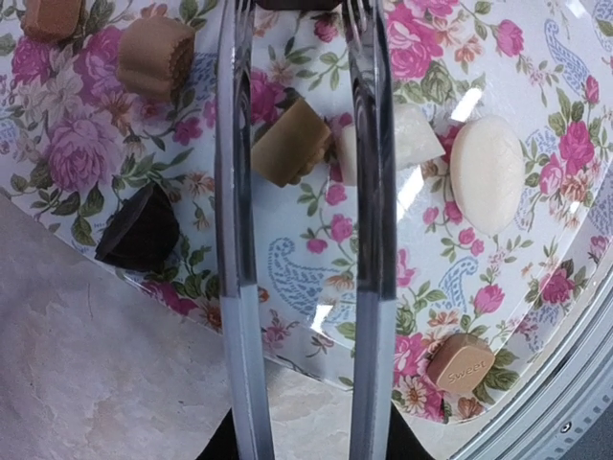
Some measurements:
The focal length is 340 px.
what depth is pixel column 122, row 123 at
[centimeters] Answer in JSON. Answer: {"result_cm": 10.0}
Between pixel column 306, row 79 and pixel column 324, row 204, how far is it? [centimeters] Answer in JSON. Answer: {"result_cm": 4.1}
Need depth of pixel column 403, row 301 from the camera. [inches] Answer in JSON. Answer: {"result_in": 4.9}
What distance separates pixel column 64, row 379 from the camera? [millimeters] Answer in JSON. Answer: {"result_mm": 129}
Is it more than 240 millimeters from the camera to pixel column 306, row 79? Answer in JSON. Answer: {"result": false}
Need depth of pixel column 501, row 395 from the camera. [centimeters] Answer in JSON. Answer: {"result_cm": 12.7}
